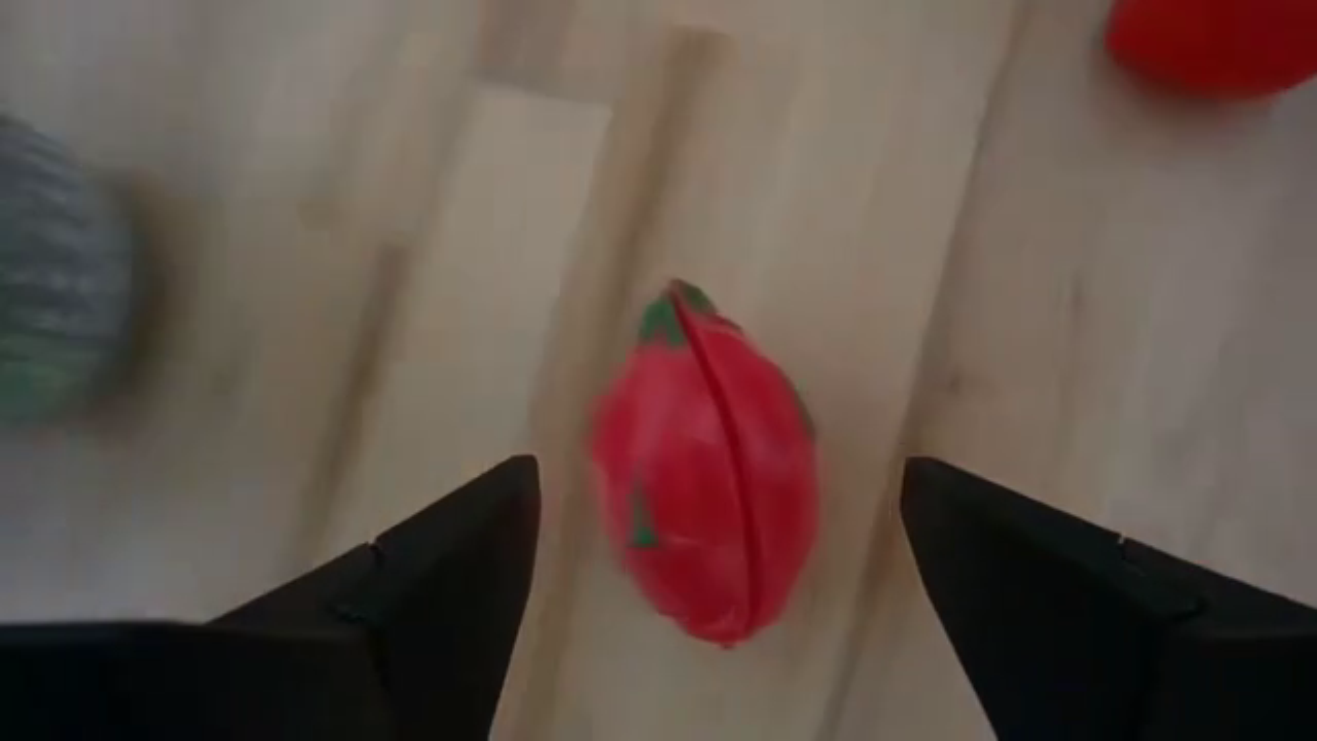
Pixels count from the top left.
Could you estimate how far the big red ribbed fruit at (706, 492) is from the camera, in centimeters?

Roughly 12.8 cm.

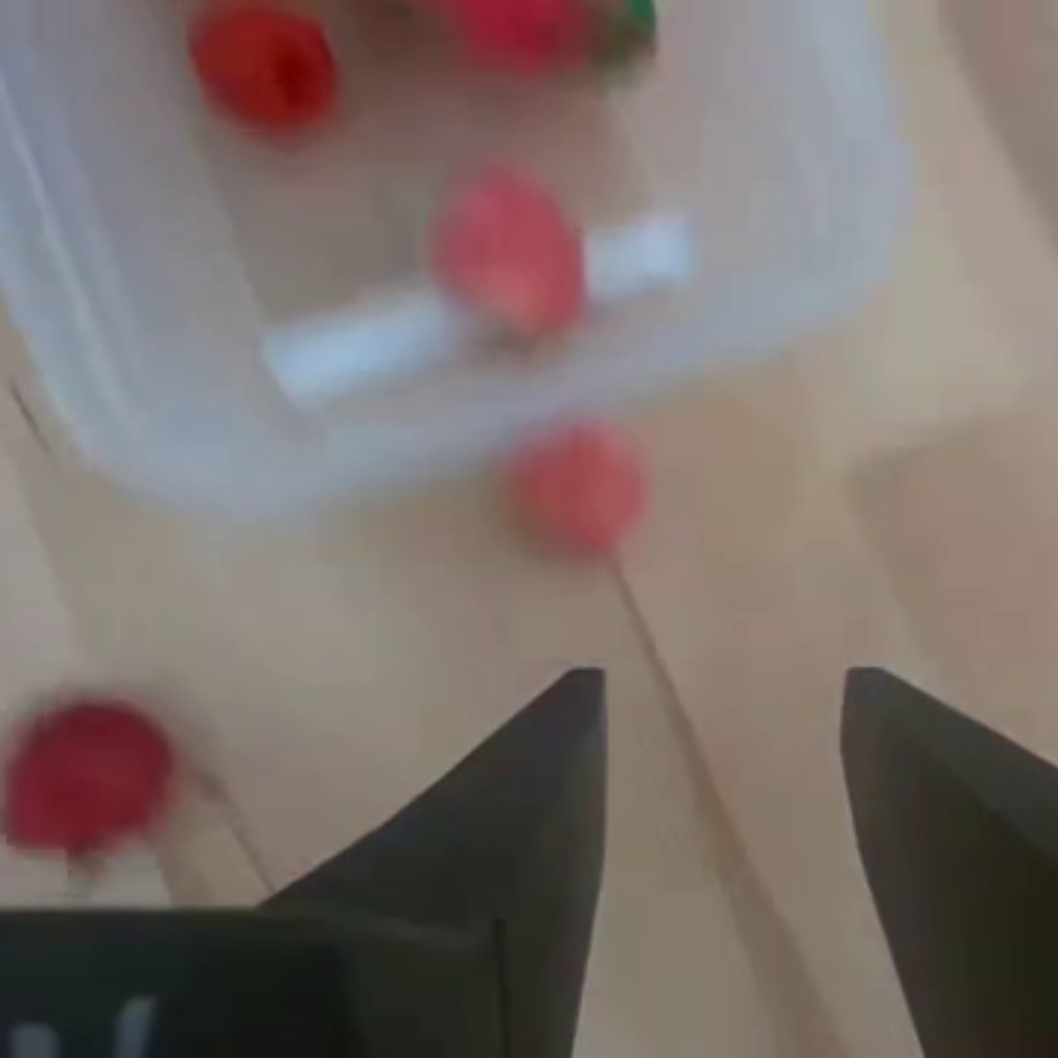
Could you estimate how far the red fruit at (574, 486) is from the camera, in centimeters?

Roughly 16.4 cm.

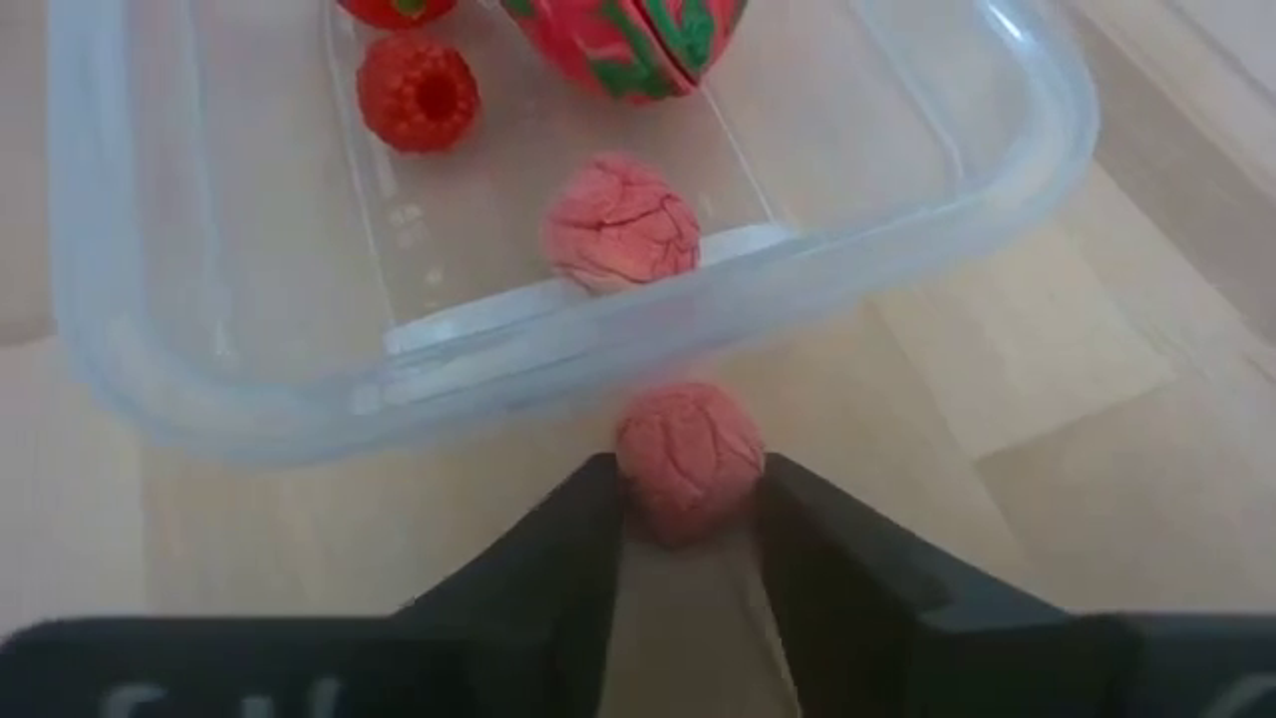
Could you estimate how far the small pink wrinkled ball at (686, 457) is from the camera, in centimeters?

Roughly 9.5 cm.

